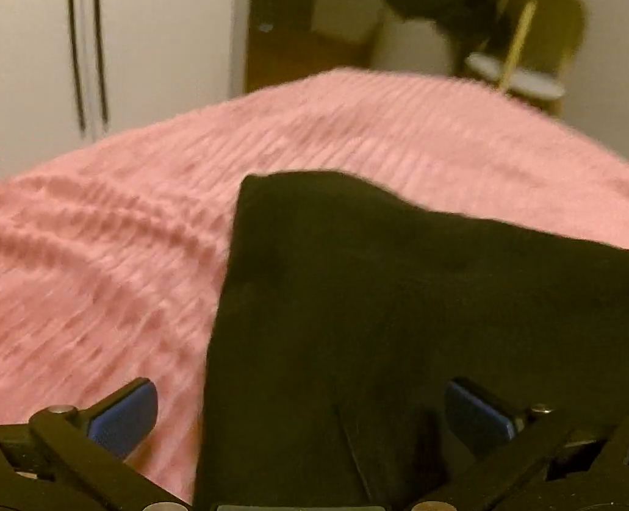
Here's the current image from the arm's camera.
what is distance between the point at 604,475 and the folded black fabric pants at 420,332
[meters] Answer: 0.116 meters
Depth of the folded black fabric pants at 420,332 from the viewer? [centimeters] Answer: 17.6 centimeters
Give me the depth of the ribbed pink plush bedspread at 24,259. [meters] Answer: 0.237 meters
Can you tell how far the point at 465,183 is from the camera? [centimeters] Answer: 35.4 centimeters
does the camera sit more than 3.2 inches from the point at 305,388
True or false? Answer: true
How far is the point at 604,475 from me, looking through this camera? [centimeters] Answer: 6.0 centimeters
